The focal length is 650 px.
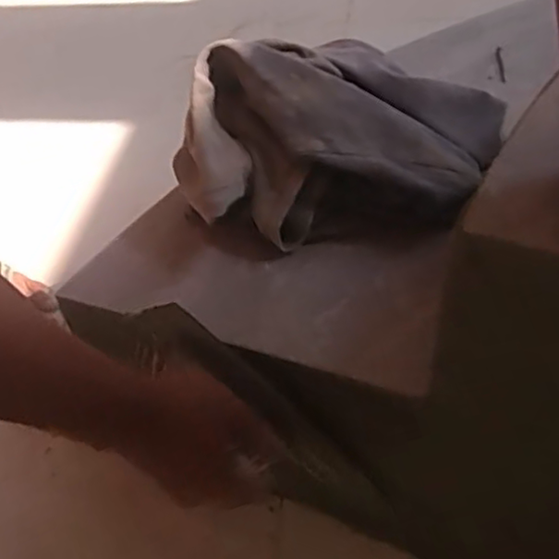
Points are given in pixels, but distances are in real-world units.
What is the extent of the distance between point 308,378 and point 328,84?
0.234m

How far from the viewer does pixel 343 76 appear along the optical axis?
53.0 cm

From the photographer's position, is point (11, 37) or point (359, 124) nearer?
point (359, 124)

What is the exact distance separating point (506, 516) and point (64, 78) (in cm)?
124.6

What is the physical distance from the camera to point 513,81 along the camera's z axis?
2.381ft

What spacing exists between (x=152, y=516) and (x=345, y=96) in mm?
424

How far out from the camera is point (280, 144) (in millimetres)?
534

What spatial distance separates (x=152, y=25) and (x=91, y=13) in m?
0.140

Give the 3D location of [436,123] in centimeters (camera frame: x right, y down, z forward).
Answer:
(13.5, -13.4, 54.7)

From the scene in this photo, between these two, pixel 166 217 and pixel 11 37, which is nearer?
pixel 166 217

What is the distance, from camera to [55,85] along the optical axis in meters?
1.365

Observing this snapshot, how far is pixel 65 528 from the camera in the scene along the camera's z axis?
2.035 feet

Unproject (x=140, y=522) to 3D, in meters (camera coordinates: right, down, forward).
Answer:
(-0.131, 0.229, 0.618)

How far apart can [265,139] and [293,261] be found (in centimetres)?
10.6

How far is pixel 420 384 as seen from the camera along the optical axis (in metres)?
0.437

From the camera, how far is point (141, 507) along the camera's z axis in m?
0.629

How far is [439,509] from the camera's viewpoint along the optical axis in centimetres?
51.6

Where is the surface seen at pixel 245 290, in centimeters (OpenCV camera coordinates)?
(-2.9, 0.9, 54.6)

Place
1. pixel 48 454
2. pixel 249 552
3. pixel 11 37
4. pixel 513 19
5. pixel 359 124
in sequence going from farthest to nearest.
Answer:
pixel 11 37 → pixel 513 19 → pixel 48 454 → pixel 249 552 → pixel 359 124

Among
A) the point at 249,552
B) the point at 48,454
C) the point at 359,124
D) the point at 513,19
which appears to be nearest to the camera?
the point at 359,124

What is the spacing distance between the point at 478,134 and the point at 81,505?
50.9 centimetres

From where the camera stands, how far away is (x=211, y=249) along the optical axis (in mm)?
589

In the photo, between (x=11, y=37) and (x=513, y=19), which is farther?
(x=11, y=37)
